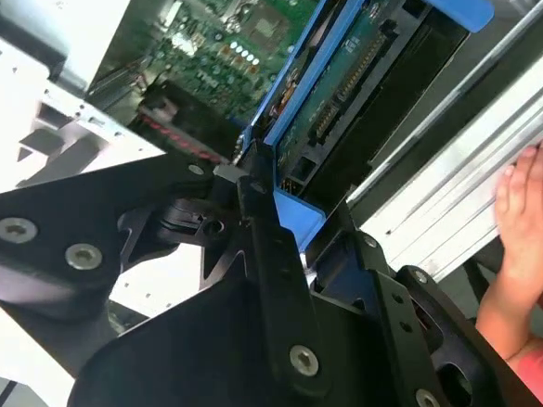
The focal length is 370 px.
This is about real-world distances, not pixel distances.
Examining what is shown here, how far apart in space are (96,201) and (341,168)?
0.084 metres

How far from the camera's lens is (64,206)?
0.256ft

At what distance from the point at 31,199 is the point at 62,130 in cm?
46.3

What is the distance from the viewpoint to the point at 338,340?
83mm

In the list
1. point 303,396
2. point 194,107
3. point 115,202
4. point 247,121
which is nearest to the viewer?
point 303,396

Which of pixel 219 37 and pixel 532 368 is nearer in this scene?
pixel 219 37

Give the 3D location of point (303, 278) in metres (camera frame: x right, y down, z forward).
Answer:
(0.008, 0.017, 0.086)

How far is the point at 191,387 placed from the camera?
0.061 metres

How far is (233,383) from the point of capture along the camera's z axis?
0.065 m

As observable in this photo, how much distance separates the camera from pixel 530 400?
8.9cm

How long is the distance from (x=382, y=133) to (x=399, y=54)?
0.027 metres

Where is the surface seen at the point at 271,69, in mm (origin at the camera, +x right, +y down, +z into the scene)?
(0, -154, 422)

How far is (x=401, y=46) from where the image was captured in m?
0.116

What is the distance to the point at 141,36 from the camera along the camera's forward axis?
1.169 ft

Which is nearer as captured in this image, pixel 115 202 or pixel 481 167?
pixel 115 202

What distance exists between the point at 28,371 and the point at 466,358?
104 millimetres

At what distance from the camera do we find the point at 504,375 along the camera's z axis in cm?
9.4

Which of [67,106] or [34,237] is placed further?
[67,106]

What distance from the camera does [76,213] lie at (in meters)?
0.078

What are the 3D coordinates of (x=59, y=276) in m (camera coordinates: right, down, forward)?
(-0.037, 0.013, 0.064)

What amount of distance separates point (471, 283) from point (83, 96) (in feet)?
3.332

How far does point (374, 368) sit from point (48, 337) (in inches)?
2.57

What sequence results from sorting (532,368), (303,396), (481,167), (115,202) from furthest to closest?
(532,368), (481,167), (115,202), (303,396)
